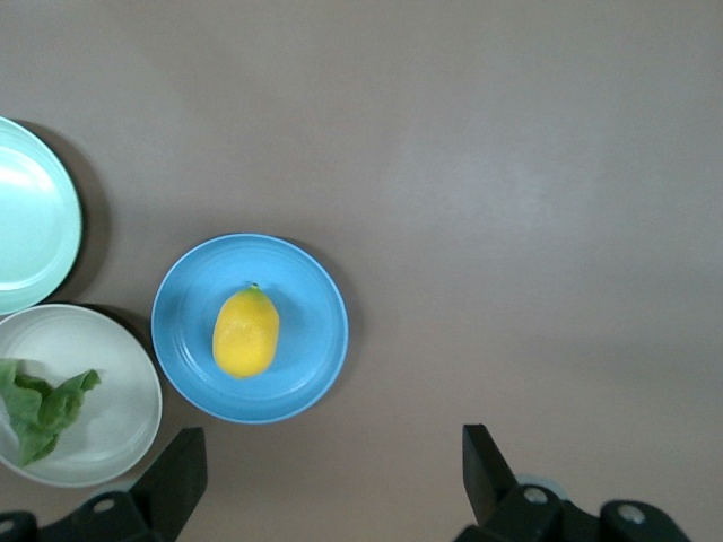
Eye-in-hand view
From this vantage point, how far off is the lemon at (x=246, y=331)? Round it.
About 16 inches from the camera.
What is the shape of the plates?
Round
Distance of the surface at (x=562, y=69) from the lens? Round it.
Estimated at 17 inches.
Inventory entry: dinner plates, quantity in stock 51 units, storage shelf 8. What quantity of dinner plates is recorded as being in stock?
51 units
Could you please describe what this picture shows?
The picture shows three plates on a plain greyish-brown surface, one holding a yellow lemon and another a green leaf, with two black gripper fingers at the bottom edge.
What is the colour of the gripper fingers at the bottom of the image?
Black
